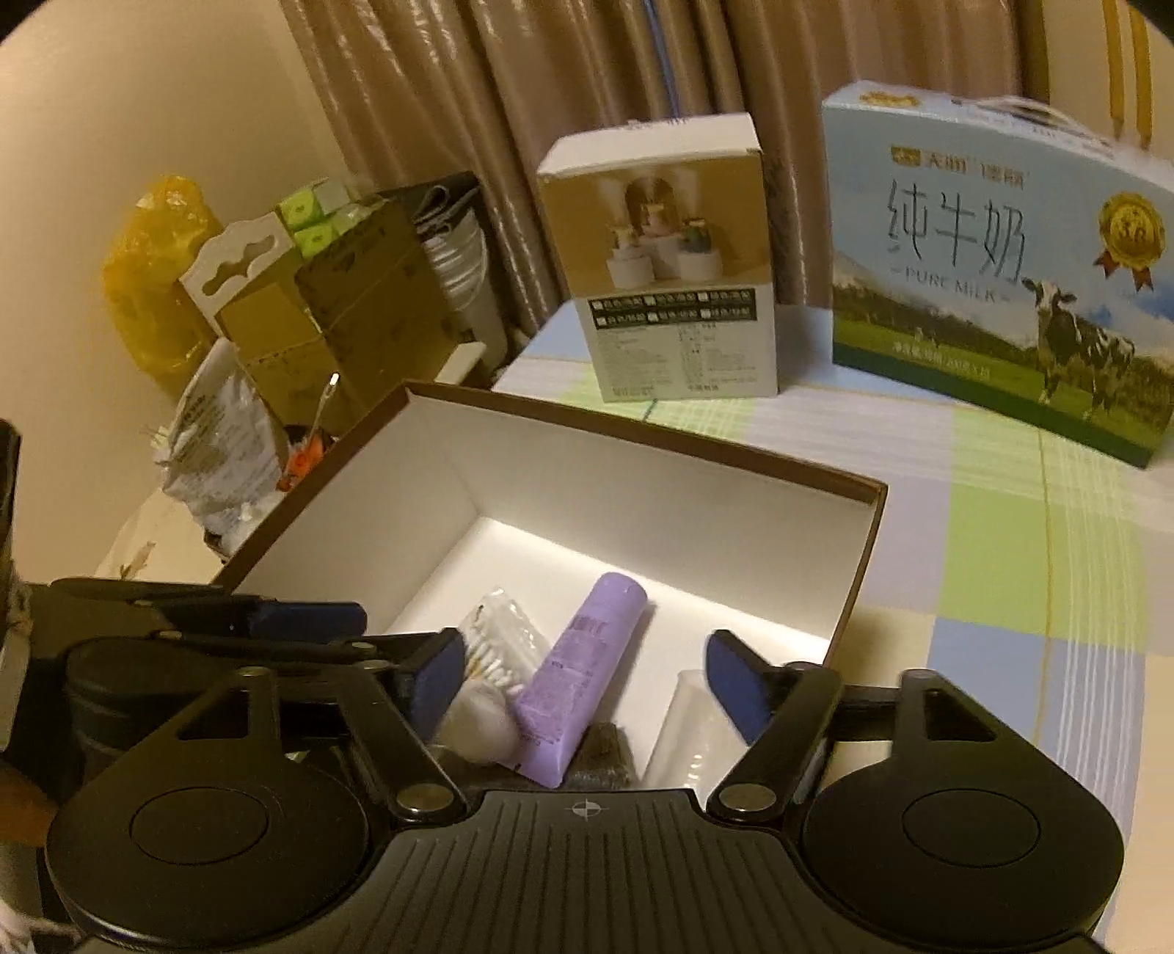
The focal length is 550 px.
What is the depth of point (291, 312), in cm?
81.8
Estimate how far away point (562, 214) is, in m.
0.297
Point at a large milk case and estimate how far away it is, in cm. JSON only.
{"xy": [999, 265], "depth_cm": 23.7}
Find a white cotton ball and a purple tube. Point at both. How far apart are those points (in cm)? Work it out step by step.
White cotton ball: at (481, 723), depth ≈ 22.0 cm
Purple tube: at (580, 683), depth ≈ 24.2 cm
Gap across the image ≈ 4.4 cm
Depth gap = 24.2 - 22.0 = 2.2 cm
Total distance = √(gap across the image² + depth gap²) = √(4.4² + 2.2²) = 4.9 cm
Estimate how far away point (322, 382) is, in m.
0.919
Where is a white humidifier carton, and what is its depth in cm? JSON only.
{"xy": [679, 272], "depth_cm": 31.3}
